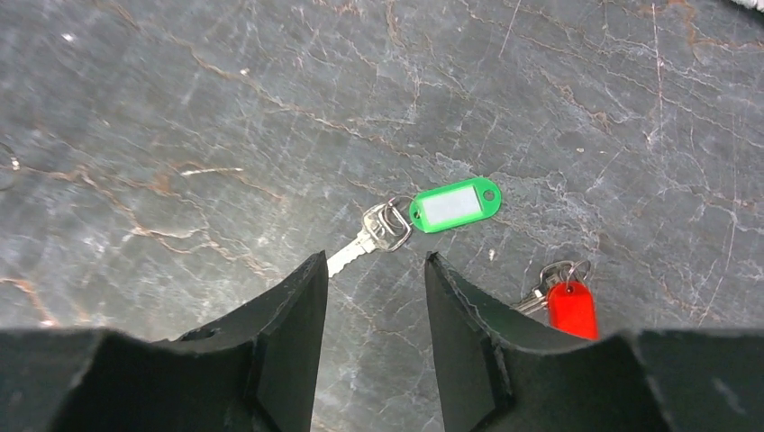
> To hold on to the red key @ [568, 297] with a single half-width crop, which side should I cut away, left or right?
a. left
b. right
a
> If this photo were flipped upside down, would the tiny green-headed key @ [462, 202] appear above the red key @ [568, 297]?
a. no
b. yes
a
